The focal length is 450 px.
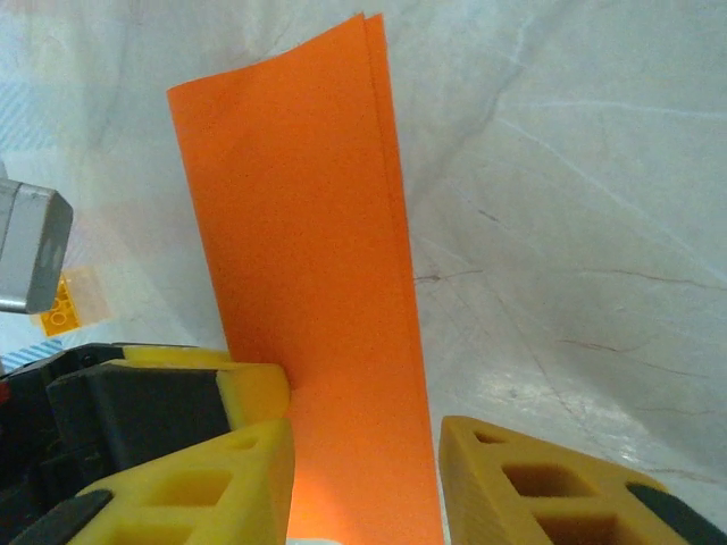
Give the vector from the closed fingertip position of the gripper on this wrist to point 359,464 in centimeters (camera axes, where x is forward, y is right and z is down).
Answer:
(7.4, -0.1, 3.6)

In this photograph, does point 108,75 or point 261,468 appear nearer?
point 261,468

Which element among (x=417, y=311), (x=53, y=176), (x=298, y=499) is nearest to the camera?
(x=417, y=311)

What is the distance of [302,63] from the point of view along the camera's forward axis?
133 mm

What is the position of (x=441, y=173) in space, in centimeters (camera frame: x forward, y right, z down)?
(11.0, 2.0, -2.5)

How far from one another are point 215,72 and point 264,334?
0.104m

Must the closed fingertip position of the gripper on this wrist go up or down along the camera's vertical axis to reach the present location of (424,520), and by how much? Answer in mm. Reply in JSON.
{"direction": "down", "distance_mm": 48}

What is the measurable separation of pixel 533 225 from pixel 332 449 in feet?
0.398

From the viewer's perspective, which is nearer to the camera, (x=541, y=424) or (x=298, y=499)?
(x=541, y=424)

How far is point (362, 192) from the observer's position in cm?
12.9

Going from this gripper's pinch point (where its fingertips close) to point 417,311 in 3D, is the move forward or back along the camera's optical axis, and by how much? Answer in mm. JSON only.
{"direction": "forward", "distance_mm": 34}

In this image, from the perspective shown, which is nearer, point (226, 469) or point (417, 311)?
point (226, 469)

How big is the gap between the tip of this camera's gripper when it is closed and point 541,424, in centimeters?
4.6

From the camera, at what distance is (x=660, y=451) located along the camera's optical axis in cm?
9.0

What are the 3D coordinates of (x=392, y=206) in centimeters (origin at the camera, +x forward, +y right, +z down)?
(12.3, 0.9, -1.9)

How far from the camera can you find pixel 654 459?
9.1cm

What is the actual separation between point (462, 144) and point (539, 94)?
20 millimetres

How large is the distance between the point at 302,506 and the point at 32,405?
0.404ft

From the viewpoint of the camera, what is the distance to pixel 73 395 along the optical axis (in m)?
0.133

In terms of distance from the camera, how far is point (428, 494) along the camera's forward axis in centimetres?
14.4

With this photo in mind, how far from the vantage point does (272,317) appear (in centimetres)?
17.8

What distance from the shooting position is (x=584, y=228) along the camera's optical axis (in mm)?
89

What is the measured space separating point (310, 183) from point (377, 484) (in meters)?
0.110

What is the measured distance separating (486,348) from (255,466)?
0.067m

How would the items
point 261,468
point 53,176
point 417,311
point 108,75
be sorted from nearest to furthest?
point 261,468 < point 417,311 < point 108,75 < point 53,176

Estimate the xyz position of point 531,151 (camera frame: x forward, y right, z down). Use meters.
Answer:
(0.093, 0.036, -0.026)

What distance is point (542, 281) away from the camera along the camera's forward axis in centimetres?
9.8
